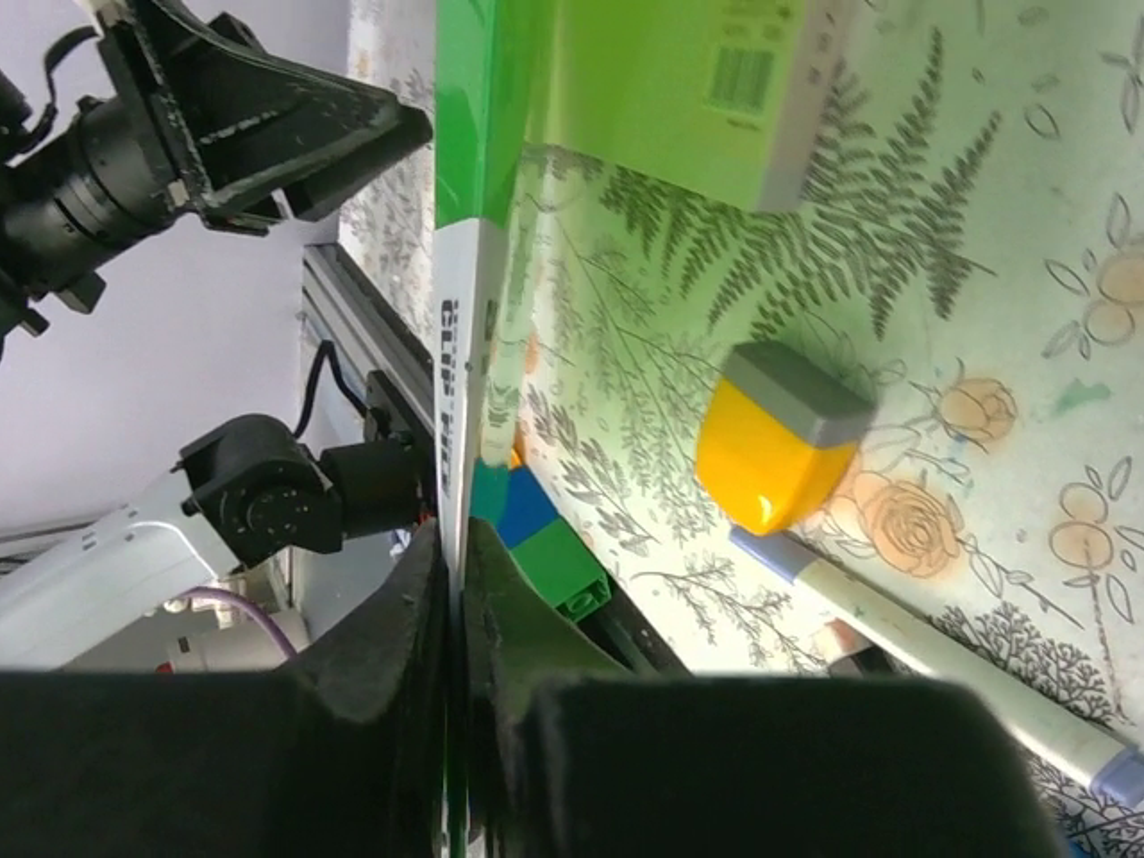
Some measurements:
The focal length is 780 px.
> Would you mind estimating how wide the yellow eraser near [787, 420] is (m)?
Measured across, the yellow eraser near [787, 420] comes to 0.044 meters.
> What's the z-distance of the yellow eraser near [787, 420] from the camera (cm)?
The camera sees the yellow eraser near [787, 420] at a depth of 22.4 centimeters.
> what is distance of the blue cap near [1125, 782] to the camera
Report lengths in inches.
The depth of the blue cap near [1125, 782] is 6.7 inches.
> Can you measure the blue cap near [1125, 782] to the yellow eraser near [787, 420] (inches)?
In the real scene, the blue cap near [1125, 782] and the yellow eraser near [787, 420] are separated by 4.4 inches, point to point.
